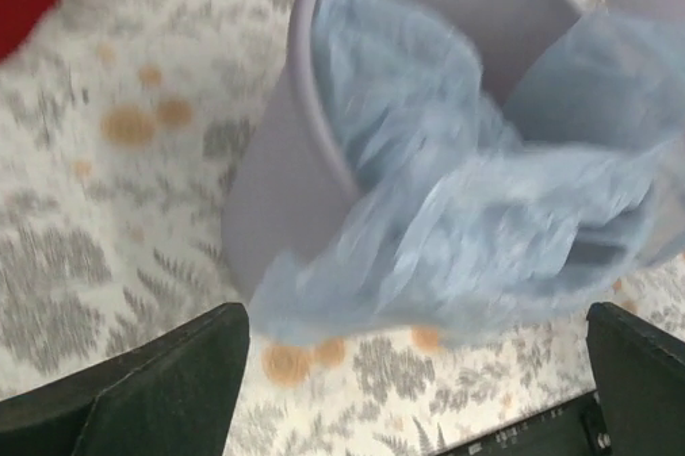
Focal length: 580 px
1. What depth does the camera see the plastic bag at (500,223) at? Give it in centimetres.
That's 27.4 cm.
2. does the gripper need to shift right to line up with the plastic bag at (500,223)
yes
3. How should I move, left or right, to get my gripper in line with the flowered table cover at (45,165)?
Left!
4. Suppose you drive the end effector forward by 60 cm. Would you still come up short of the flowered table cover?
no
